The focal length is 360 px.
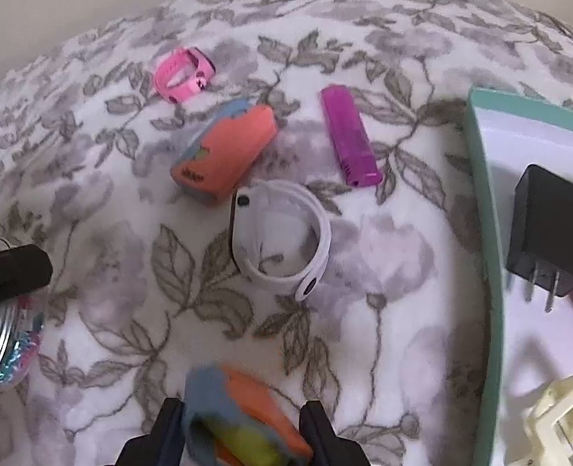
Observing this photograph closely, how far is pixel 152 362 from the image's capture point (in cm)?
17.1

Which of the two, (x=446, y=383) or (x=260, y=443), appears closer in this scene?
(x=260, y=443)

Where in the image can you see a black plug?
[546, 232]

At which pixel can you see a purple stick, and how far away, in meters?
[347, 142], 0.202 meters

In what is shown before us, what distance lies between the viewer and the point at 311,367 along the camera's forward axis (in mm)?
156

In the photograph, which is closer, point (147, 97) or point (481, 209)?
point (481, 209)

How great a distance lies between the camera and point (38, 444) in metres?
0.157

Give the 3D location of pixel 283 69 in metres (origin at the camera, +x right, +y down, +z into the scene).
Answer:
(0.002, -0.130, 0.259)

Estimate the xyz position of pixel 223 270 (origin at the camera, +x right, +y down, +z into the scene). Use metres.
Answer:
(-0.033, 0.020, 0.188)

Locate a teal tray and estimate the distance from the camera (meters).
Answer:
[494, 256], 0.139 meters

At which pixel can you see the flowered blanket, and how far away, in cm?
(117, 232), 21.8 cm

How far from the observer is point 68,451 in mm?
152

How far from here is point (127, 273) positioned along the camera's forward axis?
201 millimetres

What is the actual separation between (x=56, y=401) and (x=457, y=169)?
0.925ft

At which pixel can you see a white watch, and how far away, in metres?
[281,240], 0.190 metres

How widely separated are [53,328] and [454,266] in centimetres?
24.7

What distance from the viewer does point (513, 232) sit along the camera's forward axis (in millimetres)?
159

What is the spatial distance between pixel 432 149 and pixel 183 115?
0.585 ft

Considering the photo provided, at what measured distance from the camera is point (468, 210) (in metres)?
0.178

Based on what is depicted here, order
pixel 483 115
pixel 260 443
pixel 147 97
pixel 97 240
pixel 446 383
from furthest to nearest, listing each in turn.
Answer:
pixel 147 97 → pixel 97 240 → pixel 483 115 → pixel 446 383 → pixel 260 443

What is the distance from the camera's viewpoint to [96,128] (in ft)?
0.938

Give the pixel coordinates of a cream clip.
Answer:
(569, 440)

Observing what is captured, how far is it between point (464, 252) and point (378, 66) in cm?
15.2
